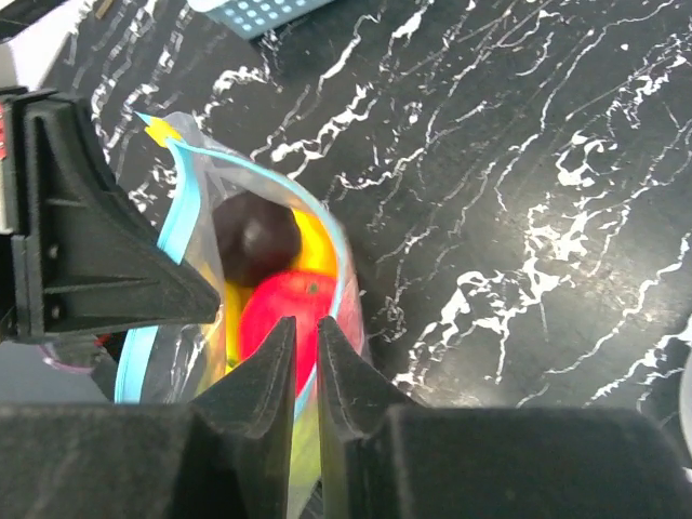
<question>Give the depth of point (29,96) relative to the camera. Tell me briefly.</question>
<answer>From the lens, point (29,96) is about 6.6 inches away.</answer>
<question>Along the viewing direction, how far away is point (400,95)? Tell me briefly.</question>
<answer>Point (400,95) lies at roughly 16.6 inches from the camera.</answer>
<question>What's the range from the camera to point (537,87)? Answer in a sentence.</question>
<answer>Relative to the camera, point (537,87) sits at a depth of 15.2 inches.</answer>
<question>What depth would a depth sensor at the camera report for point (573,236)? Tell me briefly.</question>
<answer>The distance from the camera to point (573,236) is 14.6 inches.</answer>
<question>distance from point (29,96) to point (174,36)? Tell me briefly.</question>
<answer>The 3D distance between point (29,96) and point (174,36) comes to 15.6 inches.</answer>
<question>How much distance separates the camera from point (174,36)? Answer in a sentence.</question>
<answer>As far as I can tell, point (174,36) is 20.1 inches from the camera.</answer>
